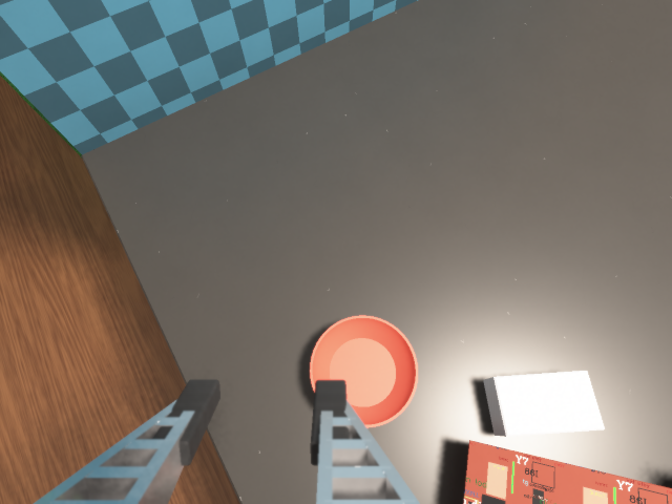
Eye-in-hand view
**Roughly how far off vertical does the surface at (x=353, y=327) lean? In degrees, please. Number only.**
34

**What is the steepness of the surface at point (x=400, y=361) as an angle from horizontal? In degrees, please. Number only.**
51

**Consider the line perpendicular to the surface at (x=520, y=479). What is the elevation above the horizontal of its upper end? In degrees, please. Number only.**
59

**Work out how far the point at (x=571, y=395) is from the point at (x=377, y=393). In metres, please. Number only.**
0.153

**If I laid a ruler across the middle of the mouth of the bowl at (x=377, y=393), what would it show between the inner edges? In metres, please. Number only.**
0.085

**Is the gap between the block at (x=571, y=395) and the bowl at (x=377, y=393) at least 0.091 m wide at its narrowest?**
No.

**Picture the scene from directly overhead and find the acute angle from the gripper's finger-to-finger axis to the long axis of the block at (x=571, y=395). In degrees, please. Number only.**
4

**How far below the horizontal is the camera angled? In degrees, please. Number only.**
67

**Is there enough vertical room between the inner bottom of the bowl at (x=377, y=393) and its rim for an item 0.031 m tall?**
No.

